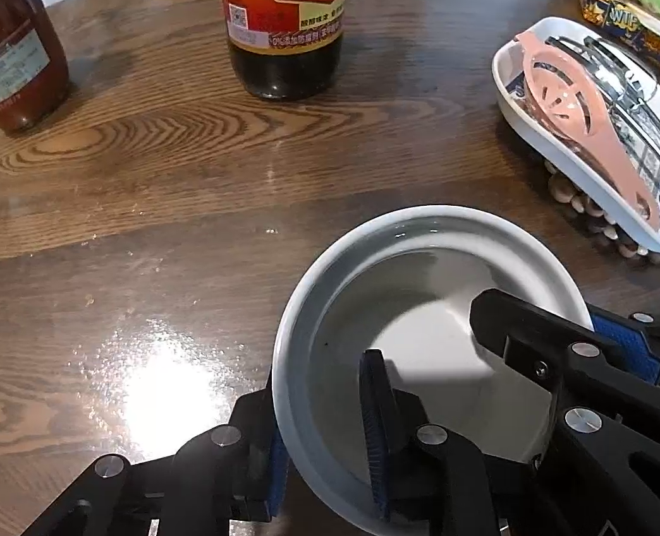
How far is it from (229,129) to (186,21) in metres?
0.132

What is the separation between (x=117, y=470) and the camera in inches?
2.45

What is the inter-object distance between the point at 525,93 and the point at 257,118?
5.31 inches

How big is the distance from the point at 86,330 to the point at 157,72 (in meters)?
0.167

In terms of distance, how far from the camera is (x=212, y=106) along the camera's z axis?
7.77 inches

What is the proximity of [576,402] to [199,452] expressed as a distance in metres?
0.080

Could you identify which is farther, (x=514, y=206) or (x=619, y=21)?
(x=619, y=21)

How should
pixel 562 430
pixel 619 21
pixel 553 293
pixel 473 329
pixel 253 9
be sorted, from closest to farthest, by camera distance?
pixel 562 430
pixel 553 293
pixel 473 329
pixel 253 9
pixel 619 21

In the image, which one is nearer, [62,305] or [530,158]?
[62,305]

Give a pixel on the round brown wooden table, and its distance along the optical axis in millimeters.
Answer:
(144, 208), 169 millimeters

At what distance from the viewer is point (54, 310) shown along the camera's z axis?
146 mm

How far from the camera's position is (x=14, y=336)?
13.9cm

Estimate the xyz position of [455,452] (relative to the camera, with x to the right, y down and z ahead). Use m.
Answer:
(0.025, 0.037, 0.068)

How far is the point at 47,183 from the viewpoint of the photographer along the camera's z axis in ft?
0.569

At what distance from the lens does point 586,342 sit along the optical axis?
7.8 centimetres

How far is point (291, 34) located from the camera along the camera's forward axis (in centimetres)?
15.4

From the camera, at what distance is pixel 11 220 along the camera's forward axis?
0.536 feet

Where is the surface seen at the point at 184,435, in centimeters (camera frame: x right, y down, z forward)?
(-5.5, 6.4, 13.1)
